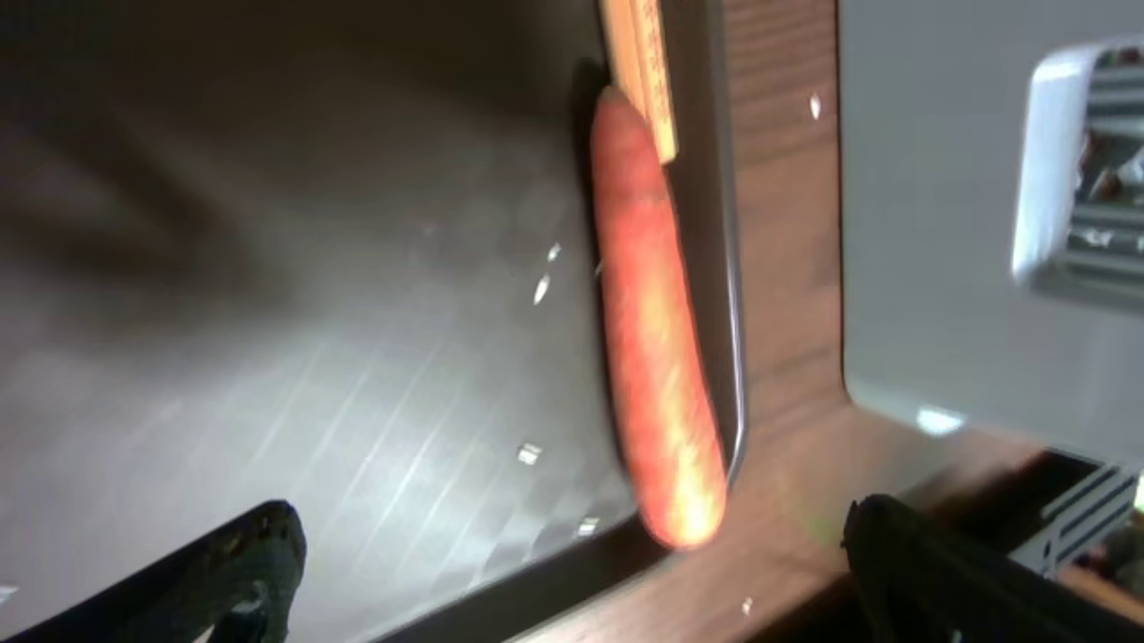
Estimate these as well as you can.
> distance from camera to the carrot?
16.3 centimeters
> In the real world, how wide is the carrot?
2.4 centimeters
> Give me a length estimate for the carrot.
13.2 centimeters
